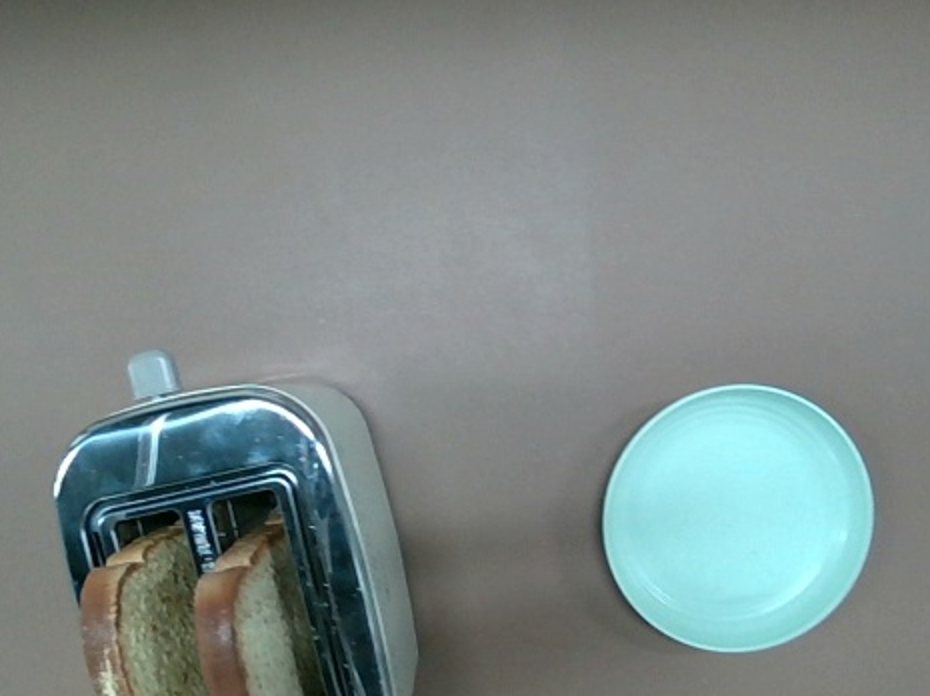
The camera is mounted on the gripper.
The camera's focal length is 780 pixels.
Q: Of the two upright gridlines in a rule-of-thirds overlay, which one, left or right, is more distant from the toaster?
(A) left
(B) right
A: B
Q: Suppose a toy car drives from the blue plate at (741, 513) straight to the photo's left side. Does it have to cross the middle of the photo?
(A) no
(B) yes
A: B
